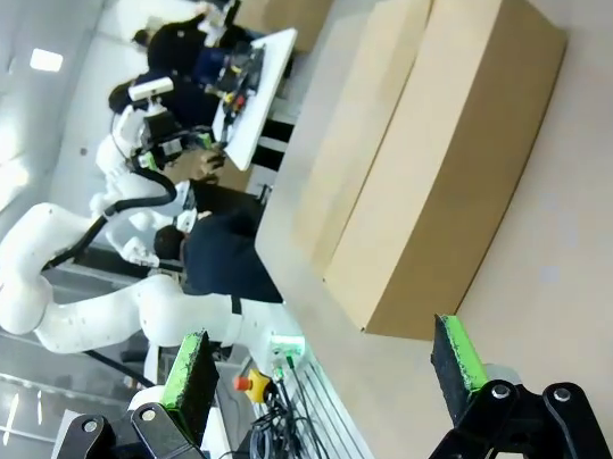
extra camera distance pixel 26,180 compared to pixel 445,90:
12.6 feet.
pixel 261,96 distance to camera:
5.5 feet.
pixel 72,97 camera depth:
16.2 feet.
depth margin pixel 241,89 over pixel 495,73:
4.9 feet.
